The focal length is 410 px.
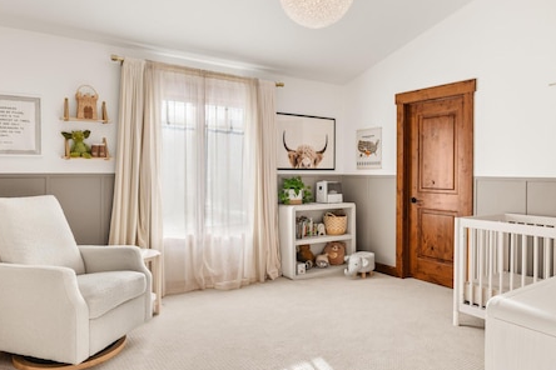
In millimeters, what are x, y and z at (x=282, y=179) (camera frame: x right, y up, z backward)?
(43, 68, -4735)

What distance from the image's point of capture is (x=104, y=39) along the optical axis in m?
3.48

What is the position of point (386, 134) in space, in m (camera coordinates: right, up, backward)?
(1.21, 0.57, -4.67)

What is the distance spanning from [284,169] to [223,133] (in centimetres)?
91

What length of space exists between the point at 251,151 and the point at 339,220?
1.38 meters

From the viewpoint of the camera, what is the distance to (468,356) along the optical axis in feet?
8.58

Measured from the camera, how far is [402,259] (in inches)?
179

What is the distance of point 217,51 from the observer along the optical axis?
13.0ft

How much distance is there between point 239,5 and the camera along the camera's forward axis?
10.8 feet

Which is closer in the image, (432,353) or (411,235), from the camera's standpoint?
(432,353)

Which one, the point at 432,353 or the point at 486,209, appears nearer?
the point at 432,353

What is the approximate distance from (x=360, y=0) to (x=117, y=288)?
2903mm

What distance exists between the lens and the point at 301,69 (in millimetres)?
4565

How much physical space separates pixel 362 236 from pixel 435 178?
3.96 feet

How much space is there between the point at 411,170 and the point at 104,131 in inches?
123

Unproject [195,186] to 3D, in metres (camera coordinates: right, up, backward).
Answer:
(-0.79, -0.02, -3.95)

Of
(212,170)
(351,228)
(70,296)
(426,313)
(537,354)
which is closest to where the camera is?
(537,354)

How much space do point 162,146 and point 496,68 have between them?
3050mm

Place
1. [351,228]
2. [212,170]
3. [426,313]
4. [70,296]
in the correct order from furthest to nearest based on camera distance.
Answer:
[351,228] → [212,170] → [426,313] → [70,296]

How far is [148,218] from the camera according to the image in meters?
3.62

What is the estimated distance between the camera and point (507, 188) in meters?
3.64

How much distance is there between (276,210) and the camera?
4.45 metres

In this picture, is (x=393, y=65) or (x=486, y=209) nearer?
(x=486, y=209)
